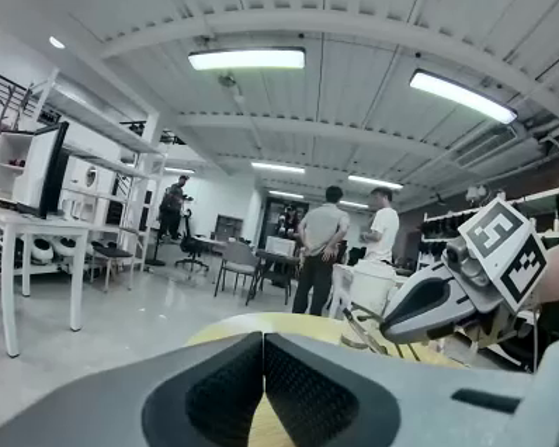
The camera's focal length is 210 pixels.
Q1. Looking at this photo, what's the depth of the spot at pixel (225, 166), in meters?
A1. about 4.62 m

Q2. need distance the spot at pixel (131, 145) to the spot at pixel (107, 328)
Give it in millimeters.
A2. about 2493 mm

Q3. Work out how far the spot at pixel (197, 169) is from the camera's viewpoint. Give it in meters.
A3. about 4.60 m

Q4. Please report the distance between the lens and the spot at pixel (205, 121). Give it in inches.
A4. about 133 in

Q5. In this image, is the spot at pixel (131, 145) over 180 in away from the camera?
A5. no

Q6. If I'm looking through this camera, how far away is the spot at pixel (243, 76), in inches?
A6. about 94 in

